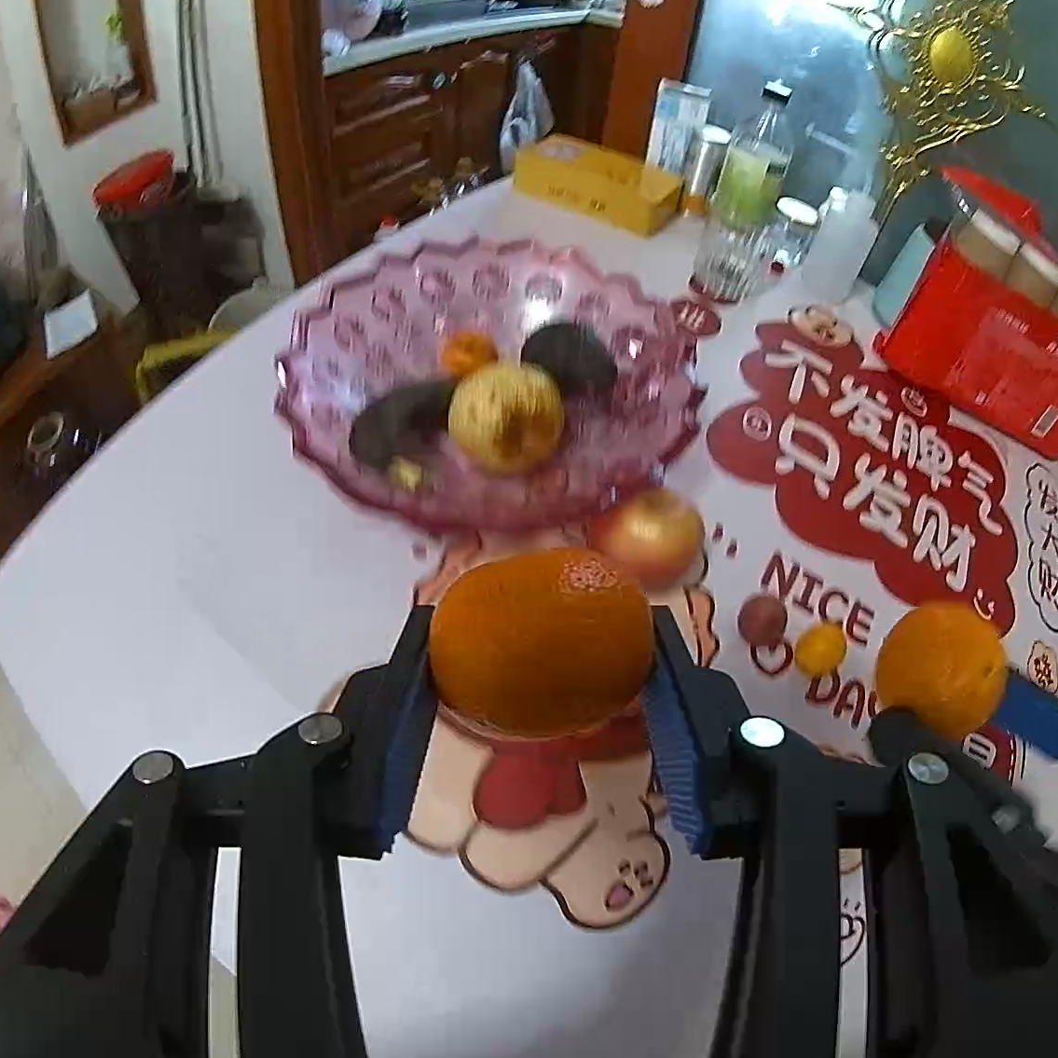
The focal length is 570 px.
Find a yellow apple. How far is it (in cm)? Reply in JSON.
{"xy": [505, 418], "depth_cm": 33.6}
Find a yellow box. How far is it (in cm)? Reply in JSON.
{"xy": [597, 185], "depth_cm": 57.2}
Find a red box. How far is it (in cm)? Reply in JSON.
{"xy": [1002, 350], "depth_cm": 41.2}
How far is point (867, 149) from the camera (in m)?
0.53
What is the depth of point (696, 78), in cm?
58.0
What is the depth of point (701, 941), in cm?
22.1
